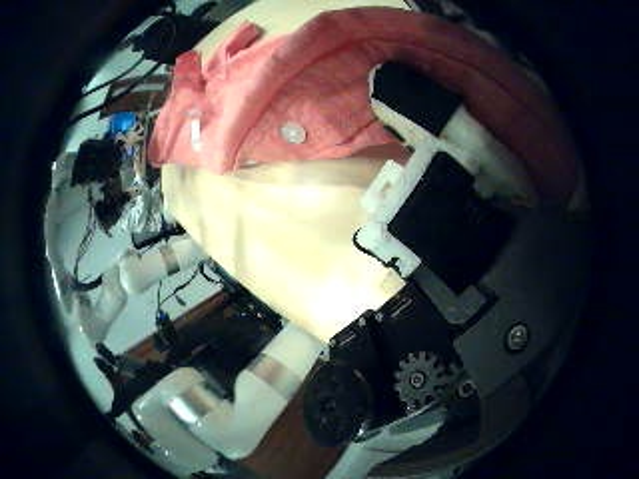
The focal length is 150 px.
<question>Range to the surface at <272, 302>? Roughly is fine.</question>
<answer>0.28 m.</answer>
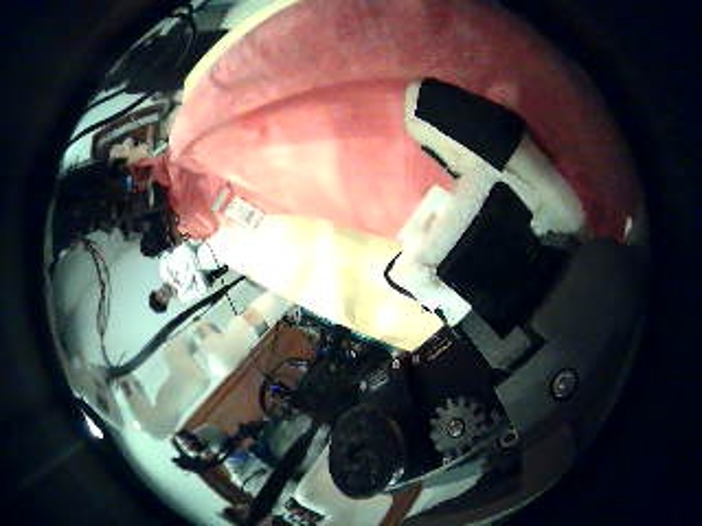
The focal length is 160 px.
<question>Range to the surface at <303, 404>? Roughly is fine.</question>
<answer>0.31 m.</answer>
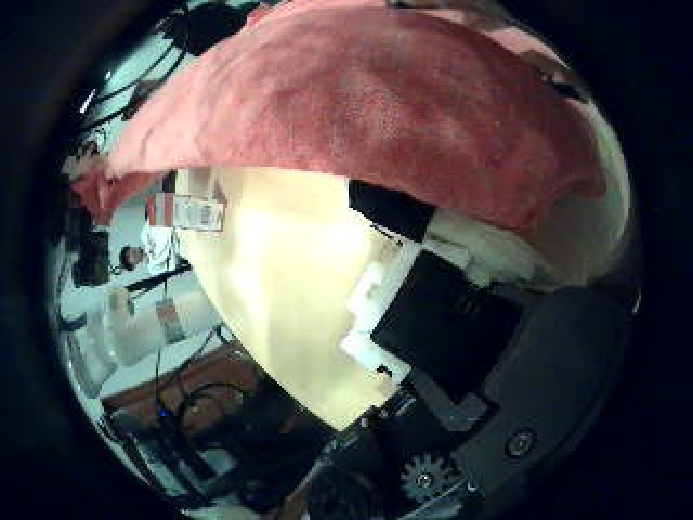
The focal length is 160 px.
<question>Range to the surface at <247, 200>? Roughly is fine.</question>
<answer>0.13 m.</answer>
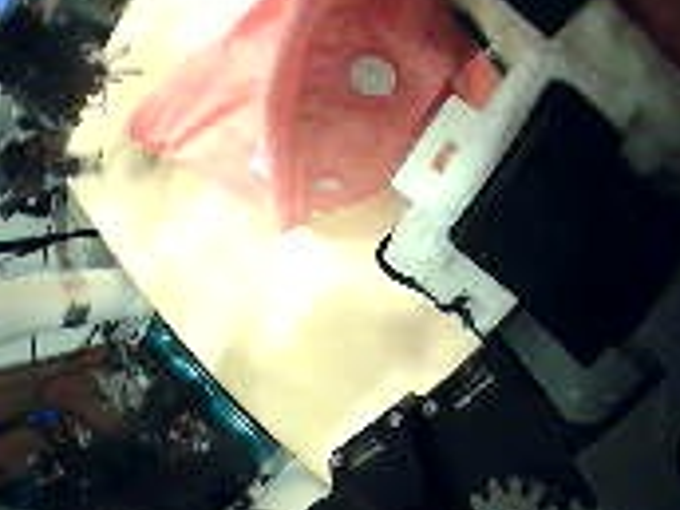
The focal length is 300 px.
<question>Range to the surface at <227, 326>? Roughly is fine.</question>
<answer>0.37 m.</answer>
